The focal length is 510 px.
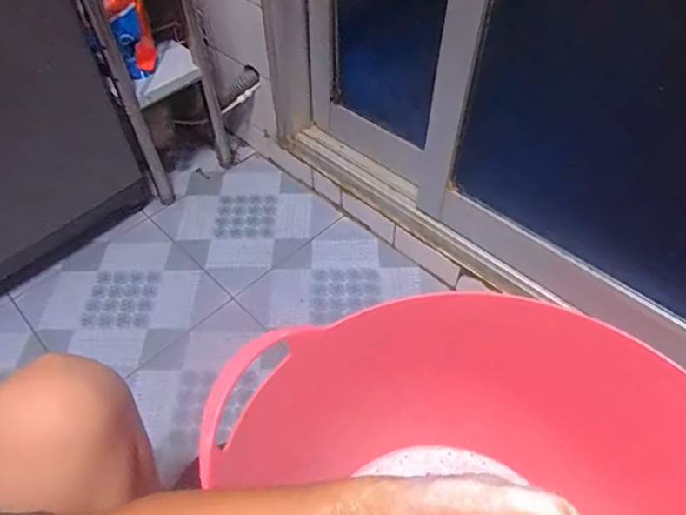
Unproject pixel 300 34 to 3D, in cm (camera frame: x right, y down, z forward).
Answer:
(-8.0, -41.5, 94.3)

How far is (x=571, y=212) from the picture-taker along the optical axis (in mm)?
754

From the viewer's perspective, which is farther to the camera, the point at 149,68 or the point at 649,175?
the point at 149,68

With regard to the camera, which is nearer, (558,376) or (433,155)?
(558,376)

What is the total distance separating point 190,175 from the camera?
1.136 meters

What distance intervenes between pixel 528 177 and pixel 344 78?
1.357 ft

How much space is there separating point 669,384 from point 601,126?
13.77 inches

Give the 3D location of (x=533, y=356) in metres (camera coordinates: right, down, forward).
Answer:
(0.199, 0.103, 0.542)

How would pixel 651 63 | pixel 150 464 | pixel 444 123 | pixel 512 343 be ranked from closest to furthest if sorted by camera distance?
pixel 150 464
pixel 512 343
pixel 651 63
pixel 444 123

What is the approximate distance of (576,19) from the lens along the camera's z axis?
0.617 meters

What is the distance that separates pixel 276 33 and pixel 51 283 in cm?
63.1

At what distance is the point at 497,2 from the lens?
624mm

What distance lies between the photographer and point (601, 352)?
52.3 cm

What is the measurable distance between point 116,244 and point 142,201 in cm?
10.4

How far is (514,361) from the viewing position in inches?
21.57

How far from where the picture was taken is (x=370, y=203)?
1.010 m

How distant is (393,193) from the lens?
0.945 m

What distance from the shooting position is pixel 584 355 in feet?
1.736

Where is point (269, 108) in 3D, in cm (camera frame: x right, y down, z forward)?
(-15.7, -31.6, 107.3)

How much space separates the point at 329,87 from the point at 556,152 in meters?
0.472

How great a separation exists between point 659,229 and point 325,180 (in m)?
0.601

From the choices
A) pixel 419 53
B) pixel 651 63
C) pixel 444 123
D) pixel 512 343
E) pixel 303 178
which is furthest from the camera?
pixel 303 178

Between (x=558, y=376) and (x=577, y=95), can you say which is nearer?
(x=558, y=376)
